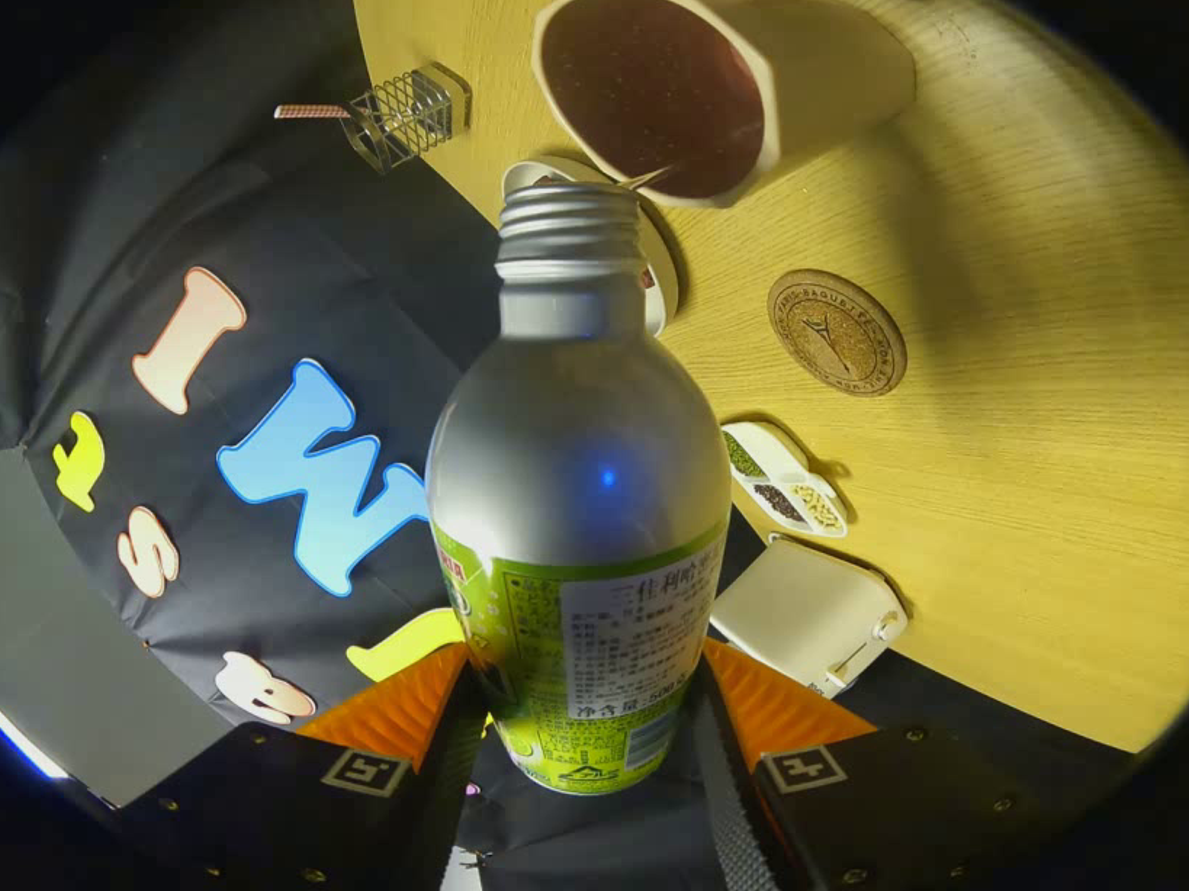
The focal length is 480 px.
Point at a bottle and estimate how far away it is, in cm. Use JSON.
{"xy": [578, 462], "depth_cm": 7.4}
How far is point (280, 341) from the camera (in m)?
0.615
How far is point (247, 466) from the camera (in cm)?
64.9
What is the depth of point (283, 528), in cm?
67.5
